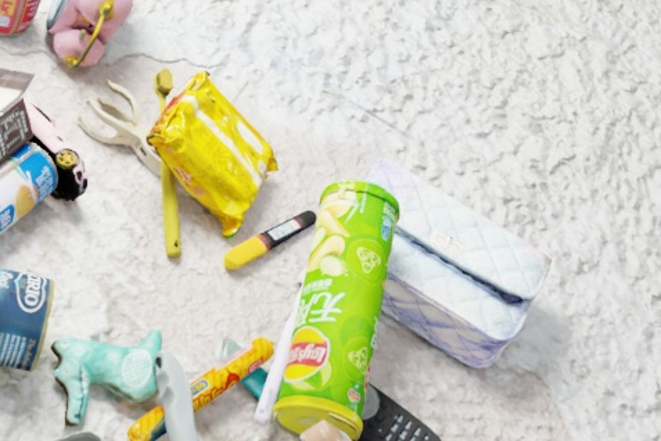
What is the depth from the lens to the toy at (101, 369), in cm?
101.7
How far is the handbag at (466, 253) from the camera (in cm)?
117.3
